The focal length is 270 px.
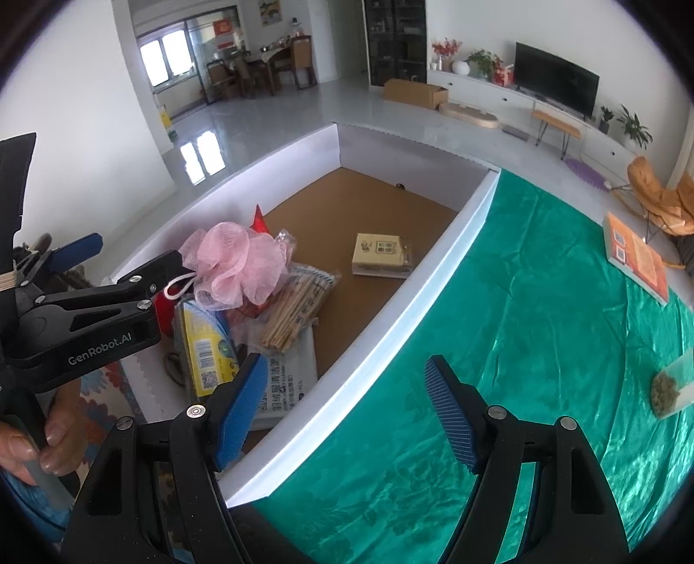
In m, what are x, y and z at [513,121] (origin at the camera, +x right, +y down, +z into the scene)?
(1.862, -1.869, 2.109)

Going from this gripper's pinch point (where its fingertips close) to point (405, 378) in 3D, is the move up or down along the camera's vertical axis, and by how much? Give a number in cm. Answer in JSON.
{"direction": "down", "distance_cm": 5.8}

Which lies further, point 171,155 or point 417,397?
point 171,155

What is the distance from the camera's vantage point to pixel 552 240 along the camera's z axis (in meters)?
0.37

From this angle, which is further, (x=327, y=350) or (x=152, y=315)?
(x=327, y=350)

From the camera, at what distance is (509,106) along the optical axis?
201.2cm

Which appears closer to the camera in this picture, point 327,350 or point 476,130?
point 327,350

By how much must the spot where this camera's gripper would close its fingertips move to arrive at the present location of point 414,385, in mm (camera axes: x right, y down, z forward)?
(72, 65, 139)

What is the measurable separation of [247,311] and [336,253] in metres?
0.17

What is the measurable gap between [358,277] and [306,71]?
4.66 metres

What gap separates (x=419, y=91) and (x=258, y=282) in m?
3.25

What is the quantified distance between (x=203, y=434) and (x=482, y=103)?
347.7 centimetres

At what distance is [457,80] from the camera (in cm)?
225.5

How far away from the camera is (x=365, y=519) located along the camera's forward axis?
0.19 meters

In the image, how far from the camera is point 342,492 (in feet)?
0.68

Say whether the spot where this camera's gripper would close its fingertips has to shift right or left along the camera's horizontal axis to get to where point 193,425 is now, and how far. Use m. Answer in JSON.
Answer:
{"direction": "left", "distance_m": 0.048}

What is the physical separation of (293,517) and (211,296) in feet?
0.74

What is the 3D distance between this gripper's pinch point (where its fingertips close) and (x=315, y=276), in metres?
0.15

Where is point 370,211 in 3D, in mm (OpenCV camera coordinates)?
(40, -126, 421)

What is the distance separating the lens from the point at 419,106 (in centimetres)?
249.9

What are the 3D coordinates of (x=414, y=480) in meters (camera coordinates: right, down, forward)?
(0.068, 0.186, 0.208)

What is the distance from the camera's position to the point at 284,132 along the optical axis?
2244mm

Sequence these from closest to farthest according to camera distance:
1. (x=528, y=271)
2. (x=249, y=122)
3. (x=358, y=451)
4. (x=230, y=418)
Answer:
(x=230, y=418)
(x=358, y=451)
(x=528, y=271)
(x=249, y=122)

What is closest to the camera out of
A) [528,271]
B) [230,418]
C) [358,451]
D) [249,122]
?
[230,418]

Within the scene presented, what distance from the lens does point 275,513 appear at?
0.19 m

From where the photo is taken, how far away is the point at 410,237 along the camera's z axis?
0.38 metres

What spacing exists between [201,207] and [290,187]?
17.1 cm
